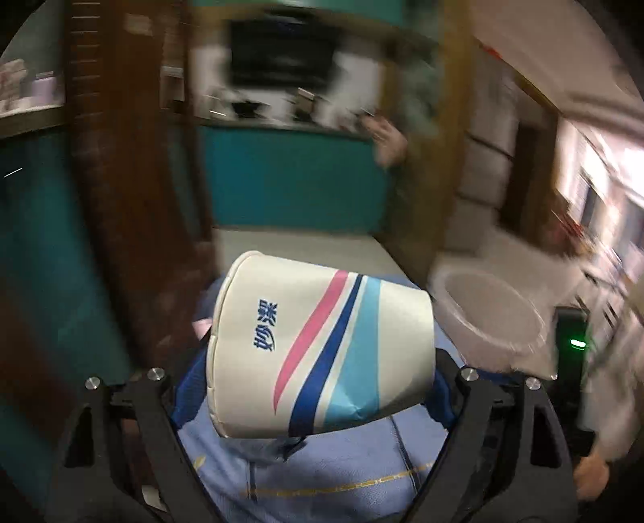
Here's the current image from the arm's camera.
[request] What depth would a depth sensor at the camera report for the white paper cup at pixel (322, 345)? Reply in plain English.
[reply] 84 mm, roughly.
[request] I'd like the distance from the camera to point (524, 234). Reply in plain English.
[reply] It's roughly 3040 mm from the lens.
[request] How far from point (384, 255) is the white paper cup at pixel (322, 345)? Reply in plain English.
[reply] Roughly 1683 mm.
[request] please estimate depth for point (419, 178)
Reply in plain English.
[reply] 1351 mm or so.
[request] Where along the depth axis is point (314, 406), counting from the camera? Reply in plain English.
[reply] 74 mm, roughly.
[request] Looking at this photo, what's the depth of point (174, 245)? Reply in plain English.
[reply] I'd say 262 mm.
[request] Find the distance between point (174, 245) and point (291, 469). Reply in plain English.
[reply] approx 277 mm
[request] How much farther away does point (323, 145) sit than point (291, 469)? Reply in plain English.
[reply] About 1360 mm.
